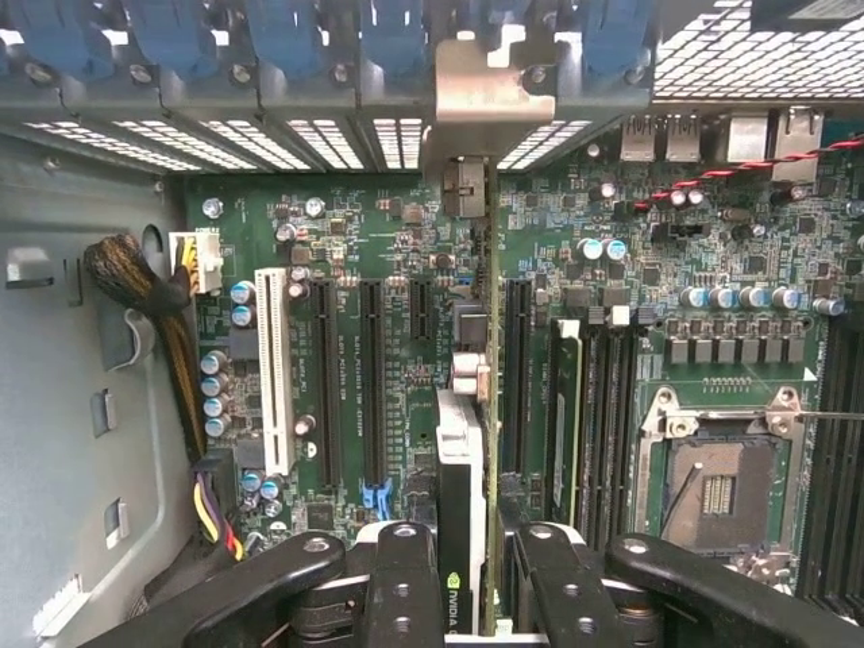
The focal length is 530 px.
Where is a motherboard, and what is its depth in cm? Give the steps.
Location: (664, 320)
Opposite edges: (201, 363), (822, 369)
Size in pixels = sqrt((822 - 201)^2 + (369 - 363)^2) = 621 px
Real size: about 27.3 cm
Distance from the camera = focal length * real size / size in pixels = 530 * 27.3 / 621 = 23.3 cm
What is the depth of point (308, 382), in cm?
23.0
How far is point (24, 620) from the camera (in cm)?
13.6
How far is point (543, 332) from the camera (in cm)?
23.0
